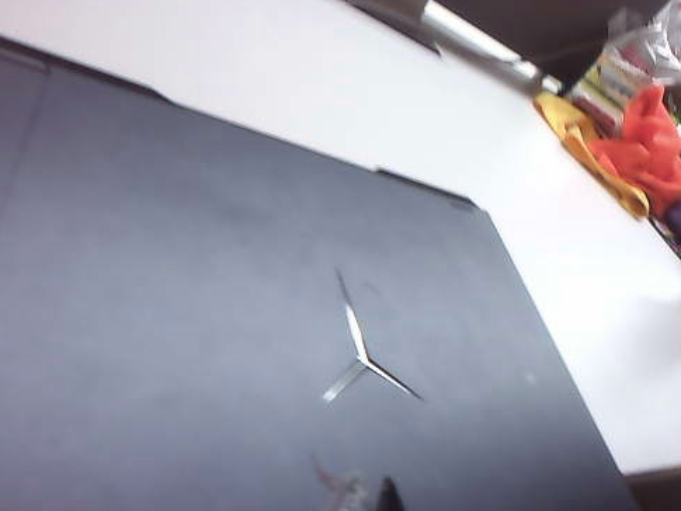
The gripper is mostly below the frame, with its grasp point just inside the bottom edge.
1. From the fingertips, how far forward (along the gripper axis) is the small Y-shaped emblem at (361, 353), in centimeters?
17.4 cm
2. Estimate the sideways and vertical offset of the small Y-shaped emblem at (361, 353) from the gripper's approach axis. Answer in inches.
Left by 1.1 in and down by 4.4 in
